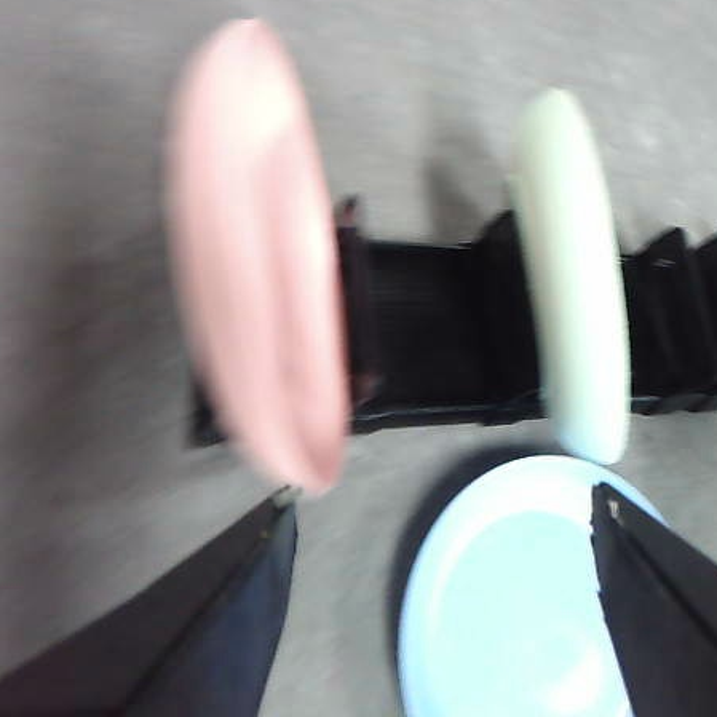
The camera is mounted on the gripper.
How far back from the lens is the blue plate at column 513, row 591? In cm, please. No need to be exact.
From where the picture was taken, the blue plate at column 513, row 591 is about 42 cm away.
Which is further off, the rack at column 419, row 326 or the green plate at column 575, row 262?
Between the rack at column 419, row 326 and the green plate at column 575, row 262, the object deeper in the scene is the rack.
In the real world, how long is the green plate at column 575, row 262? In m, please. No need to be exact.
Along its longest axis, the green plate at column 575, row 262 measures 0.18 m.
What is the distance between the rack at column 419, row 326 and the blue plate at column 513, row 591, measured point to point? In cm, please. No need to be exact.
The real-world distance between the rack at column 419, row 326 and the blue plate at column 513, row 591 is approximately 16 cm.
